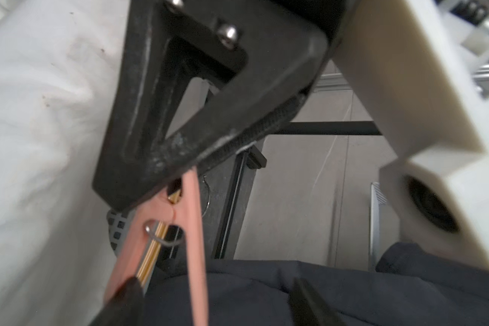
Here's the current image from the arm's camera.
lateral correction for the pink clothespin: 1.3 cm to the left
the pink clothespin vertical displacement from fingertip boresight, wrist camera: 3.1 cm up
